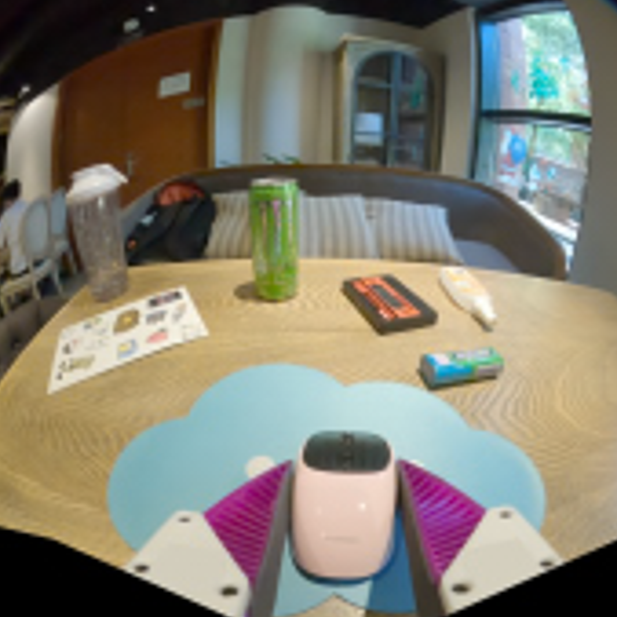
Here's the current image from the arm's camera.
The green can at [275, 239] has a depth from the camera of 37.9 cm.
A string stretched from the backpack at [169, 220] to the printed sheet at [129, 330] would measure 100.1 cm.
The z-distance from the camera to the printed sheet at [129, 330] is 36.3 cm.
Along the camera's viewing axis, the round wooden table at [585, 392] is 24.3 cm out.
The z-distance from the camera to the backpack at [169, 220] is 121.2 cm.
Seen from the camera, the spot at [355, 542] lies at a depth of 11.3 cm.
